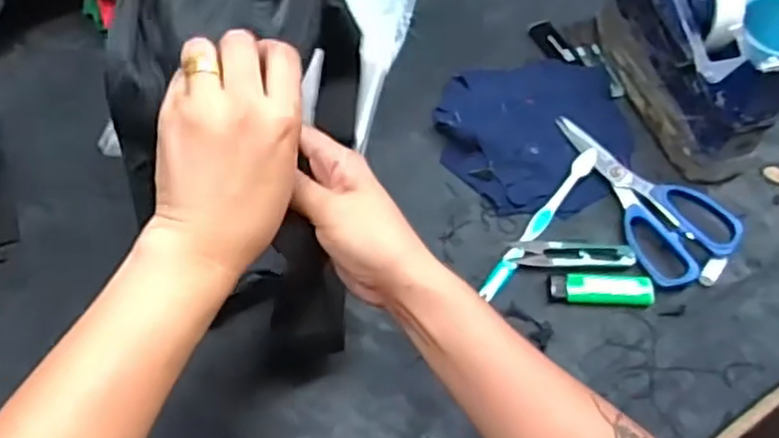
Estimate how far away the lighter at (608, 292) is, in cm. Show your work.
Opposite edges: (548, 287), (655, 292)
Physical size ≈ 8.3 cm
Size in the image = √((655 - 548)² + (292 - 287)²) = 107 px
Focal length ≈ 690 px
Depth = focal length × physical size / size in the image = 690 × 8.3 / 107 = 53.5 cm
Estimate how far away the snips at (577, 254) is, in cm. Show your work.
Opposite edges: (502, 257), (636, 262)
Physical size ≈ 10.8 cm
Size in the image = √((636 - 502)² + (262 - 257)²) = 134 px
Depth = focal length × physical size / size in the image = 690 × 10.8 / 134 = 55.6 cm
